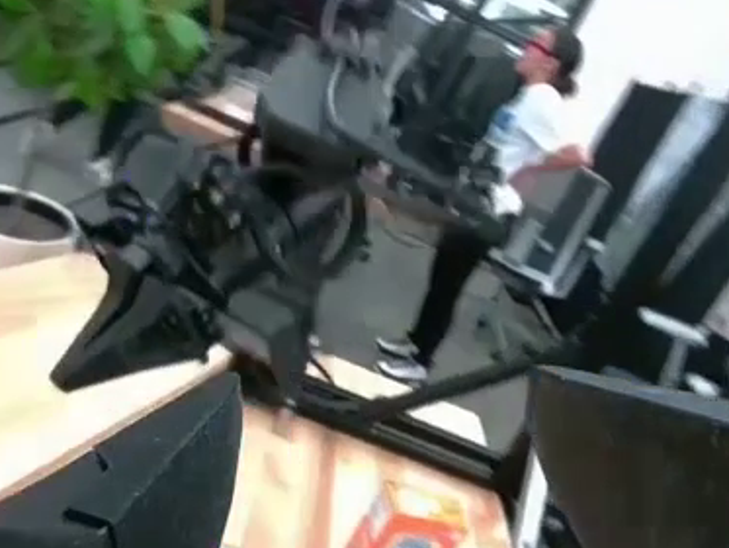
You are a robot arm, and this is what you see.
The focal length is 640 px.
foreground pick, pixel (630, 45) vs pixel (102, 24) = pixel (102, 24)
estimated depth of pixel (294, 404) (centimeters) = 82.6
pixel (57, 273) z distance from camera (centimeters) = 58.0
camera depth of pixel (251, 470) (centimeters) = 69.1
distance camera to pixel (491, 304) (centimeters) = 417.5
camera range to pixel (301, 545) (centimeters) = 62.8
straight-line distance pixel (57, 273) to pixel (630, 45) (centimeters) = 394.0
